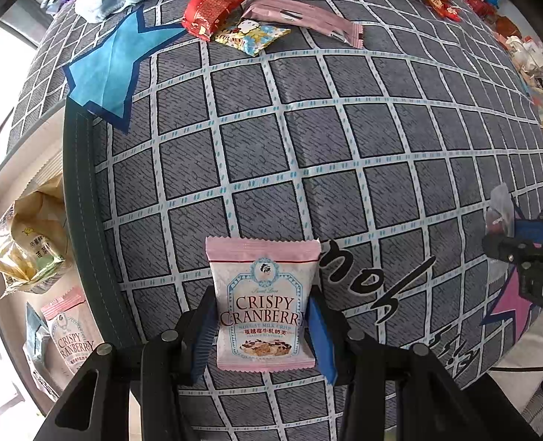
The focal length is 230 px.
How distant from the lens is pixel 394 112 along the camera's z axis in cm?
16.0

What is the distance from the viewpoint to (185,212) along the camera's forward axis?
0.16m

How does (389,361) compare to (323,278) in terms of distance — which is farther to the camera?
(323,278)

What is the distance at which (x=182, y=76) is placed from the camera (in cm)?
16.3

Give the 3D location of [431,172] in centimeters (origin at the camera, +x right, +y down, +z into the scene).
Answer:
(13.9, -4.3, 15.8)

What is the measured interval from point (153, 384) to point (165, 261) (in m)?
0.13

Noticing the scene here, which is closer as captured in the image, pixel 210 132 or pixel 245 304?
pixel 245 304

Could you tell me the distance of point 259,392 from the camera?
0.525 ft

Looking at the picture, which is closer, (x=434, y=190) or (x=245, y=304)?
(x=245, y=304)

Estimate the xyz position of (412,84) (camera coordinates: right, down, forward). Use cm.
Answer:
(13.7, -13.4, 16.0)

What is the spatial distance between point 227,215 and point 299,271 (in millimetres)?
78

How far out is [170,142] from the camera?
6.35 inches

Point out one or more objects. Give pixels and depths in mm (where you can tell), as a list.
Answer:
- grey checked mat (304, 138): 160 mm
- red packet (212, 8)
- pink bar (304, 15)
- cartoon packet (252, 33)
- yellow-green packet (30, 249)
- pink Crispy Cranberry packet (263, 300): 102 mm

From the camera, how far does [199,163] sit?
160mm

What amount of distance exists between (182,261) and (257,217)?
0.07 m

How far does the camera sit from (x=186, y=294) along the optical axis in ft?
0.52

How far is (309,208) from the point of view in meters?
0.16

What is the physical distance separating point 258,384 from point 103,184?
0.740 feet
